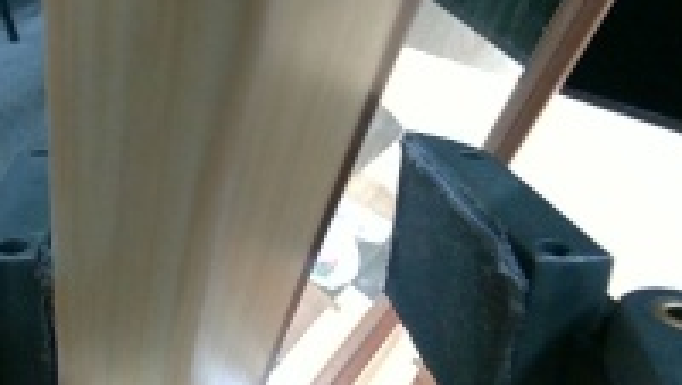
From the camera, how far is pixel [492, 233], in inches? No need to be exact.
about 4in

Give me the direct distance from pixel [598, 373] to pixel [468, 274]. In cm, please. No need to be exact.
about 2cm

